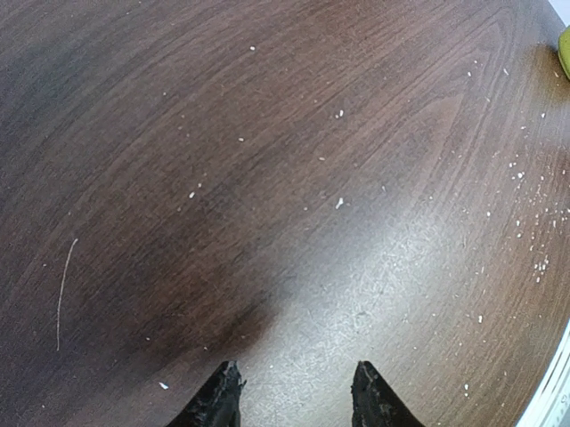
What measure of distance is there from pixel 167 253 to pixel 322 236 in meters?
0.071

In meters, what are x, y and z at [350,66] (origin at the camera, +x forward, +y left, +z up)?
(0.154, -0.033, 0.090)

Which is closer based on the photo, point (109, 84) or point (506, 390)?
point (109, 84)

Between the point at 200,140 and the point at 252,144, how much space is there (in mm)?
24

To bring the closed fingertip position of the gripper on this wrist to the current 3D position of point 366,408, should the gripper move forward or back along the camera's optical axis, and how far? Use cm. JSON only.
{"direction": "back", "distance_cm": 2.5}

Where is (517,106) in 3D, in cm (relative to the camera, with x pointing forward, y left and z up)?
(20.3, -20.2, 10.5)

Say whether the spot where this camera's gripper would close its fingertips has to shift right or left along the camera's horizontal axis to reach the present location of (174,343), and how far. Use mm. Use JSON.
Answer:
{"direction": "left", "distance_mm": 54}

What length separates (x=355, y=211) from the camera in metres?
0.147

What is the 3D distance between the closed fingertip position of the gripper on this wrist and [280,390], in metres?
0.047

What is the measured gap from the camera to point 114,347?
0.110 m

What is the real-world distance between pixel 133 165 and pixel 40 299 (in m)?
0.078

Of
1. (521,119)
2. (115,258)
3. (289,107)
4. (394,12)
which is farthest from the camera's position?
(521,119)

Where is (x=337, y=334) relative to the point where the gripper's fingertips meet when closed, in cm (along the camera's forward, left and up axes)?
(4.7, -2.1, -0.2)

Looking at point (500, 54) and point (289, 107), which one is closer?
point (289, 107)

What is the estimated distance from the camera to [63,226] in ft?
0.353

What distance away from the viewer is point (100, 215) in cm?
11.3

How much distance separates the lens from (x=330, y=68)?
150mm

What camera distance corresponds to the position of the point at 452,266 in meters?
0.164

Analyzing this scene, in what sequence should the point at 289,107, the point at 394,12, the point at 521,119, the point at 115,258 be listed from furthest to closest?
1. the point at 521,119
2. the point at 394,12
3. the point at 289,107
4. the point at 115,258

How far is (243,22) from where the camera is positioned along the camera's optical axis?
5.42 inches

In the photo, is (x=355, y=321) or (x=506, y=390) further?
(x=506, y=390)

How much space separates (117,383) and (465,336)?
0.203 metres

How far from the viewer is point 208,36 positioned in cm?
13.2

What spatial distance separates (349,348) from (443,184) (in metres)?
0.110

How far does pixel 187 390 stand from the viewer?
11.8 centimetres

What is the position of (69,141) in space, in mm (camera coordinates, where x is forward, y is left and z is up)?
(110, 104, 38)
